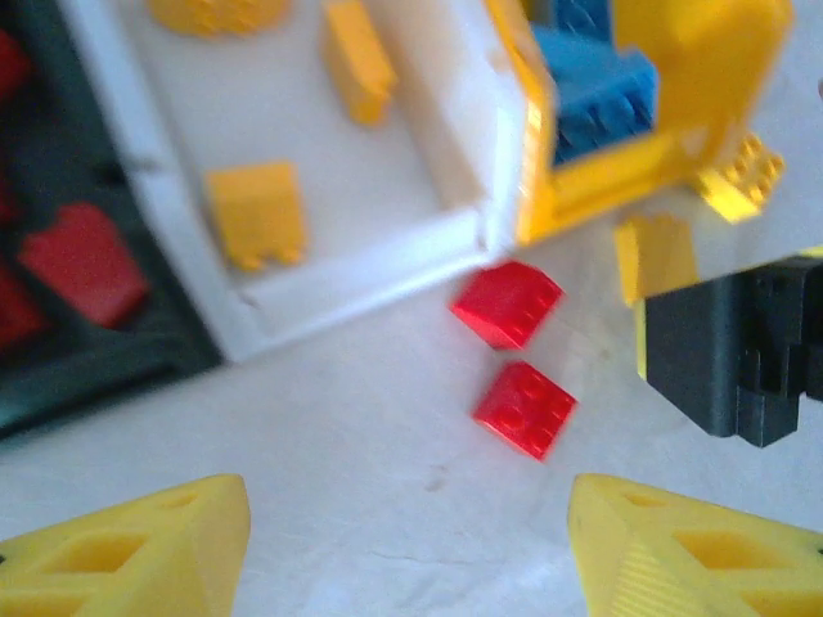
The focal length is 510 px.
Left or right: where is the black bin located at (77, 373) relative to the jaws? Tell me briefly.
=> Going by the photo, left.
how far forward along the gripper's pointing direction is the white bin located at (426, 259) relative to the finger tips
[meters] Tell me briefly.
=> 0.115 m from the fingertips.
Along the approach axis only, how far from the fingertips to the black bin located at (77, 373)? [meters] Tell me briefly.
=> The black bin located at (77, 373) is 0.067 m ahead.
How far is the white bin located at (426, 259) laterally from where the fingertips are? [meters] Reply in plain English.
=> Roughly 0.008 m to the right for the white bin located at (426, 259).
